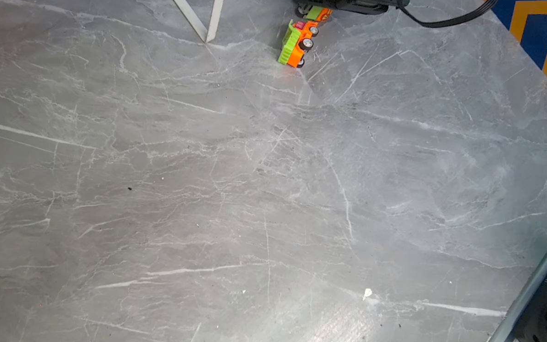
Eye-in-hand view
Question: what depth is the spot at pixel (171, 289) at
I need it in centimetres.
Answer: Estimated at 24.8 cm.

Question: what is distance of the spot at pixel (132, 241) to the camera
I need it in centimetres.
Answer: It's 24.9 cm away.

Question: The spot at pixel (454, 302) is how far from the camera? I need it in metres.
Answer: Somewhere near 0.352 m.

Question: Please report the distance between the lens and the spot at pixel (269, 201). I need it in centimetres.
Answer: Approximately 30.9 cm.

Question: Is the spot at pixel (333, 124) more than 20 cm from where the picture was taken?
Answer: Yep

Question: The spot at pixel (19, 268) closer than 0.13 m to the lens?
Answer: Nope

